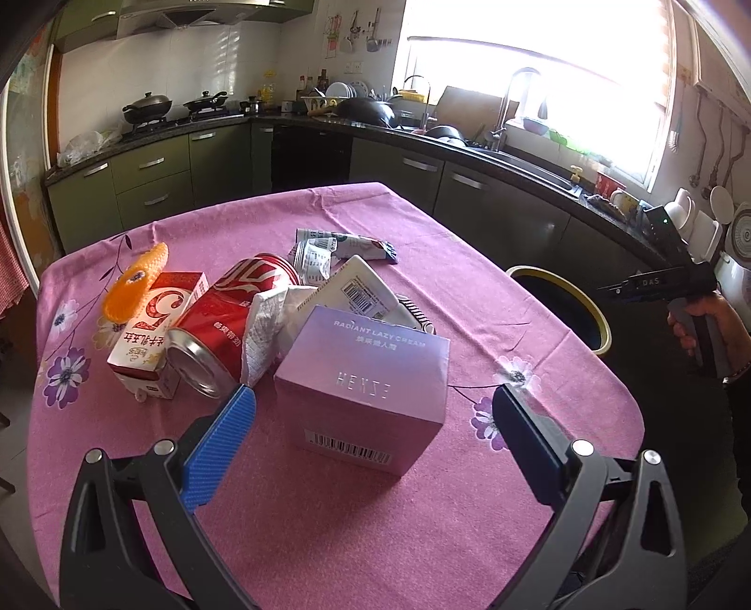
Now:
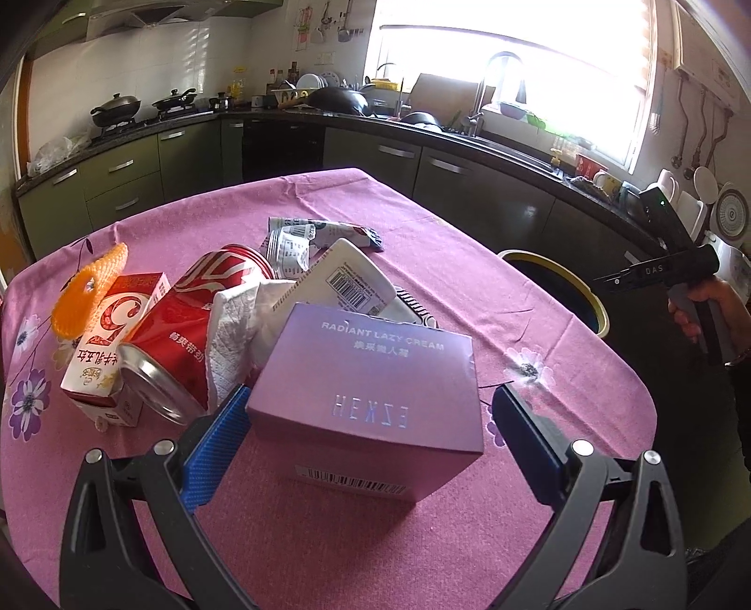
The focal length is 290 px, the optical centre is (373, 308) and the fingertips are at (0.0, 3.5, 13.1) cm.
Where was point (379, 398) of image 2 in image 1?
[370, 377]
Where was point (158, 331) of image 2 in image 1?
[203, 320]
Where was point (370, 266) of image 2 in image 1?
[376, 280]
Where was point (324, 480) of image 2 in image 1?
[327, 447]
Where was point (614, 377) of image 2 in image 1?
[603, 389]
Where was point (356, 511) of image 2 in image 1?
[350, 478]
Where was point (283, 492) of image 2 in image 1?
[292, 457]
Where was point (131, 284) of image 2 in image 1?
[174, 280]
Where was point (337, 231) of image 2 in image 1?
[357, 244]
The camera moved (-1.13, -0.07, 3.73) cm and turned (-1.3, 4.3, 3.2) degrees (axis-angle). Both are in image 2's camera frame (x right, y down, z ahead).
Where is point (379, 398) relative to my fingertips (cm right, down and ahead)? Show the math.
Same point in image 1: (370, 377)
Lens distortion: small
Without the rotation = (370, 377) rotated by (1.3, -4.3, -3.2) degrees = (352, 371)
Disparity in x = 352 − 379 = -27 px
Pixels from centre = 352 − 373 = -21 px
Depth = (focal length × move right − pixels from centre × move ahead) / disparity = (290 × (-1.13) − (-21) × 3.73) / (-27) = (-327.7 − (-78.33)) / (-27) = -249.37 / (-27) = 9.2 cm
Right of the camera = (x − centre x) × depth / focal length = (379 − 373) × 9.2 / 290 = 0.2 cm
Down from the camera = (y − centre y) × depth / focal length = (398 − 308) × 9.2 / 290 = 2.9 cm
Offset = (right, down, depth) − fingertips = (0.2, 2.9, 9.2) − (0.0, 3.5, 13.1) = (0.2, -0.6, -3.9) cm
Would the fingertips close on that exact spot? maybe
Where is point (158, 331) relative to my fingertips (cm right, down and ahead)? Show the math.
Same point in image 1: (203, 320)
Lens distortion: too large to triangulate
Estimated depth ≈ 11.4 cm
Right of the camera ≈ -10.7 cm
Down from the camera ≈ 1.1 cm
Offset = (right, down, depth) − fingertips = (-10.7, 1.1, 11.4) − (0.0, 3.5, 13.1) = (-10.7, -2.4, -1.7) cm
Would the fingertips close on that exact spot? no
